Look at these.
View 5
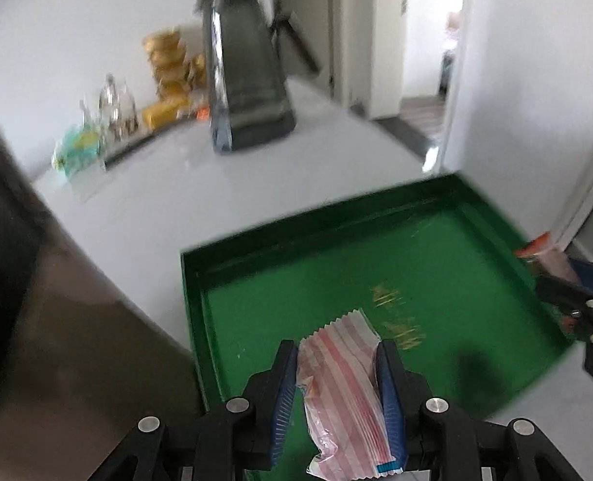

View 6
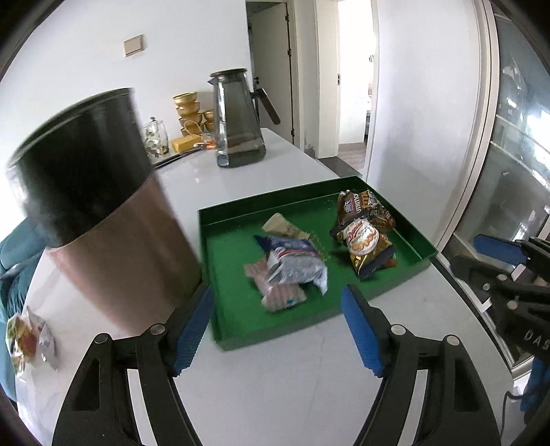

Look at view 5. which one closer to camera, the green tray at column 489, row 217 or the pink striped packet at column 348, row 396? The pink striped packet.
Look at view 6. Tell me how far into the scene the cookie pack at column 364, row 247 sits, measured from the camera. 24.5 cm.
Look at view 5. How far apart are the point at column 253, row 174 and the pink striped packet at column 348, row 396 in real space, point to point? 33.4 cm.
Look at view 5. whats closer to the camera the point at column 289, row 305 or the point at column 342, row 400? The point at column 342, row 400.
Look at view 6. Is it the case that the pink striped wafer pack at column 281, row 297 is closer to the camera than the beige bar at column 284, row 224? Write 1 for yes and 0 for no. 1
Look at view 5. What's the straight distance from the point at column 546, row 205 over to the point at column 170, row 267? 132.8 cm.
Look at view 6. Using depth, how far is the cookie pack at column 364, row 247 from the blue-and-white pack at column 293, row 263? 9.9 cm.
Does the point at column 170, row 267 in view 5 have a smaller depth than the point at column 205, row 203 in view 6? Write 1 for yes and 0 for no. 1
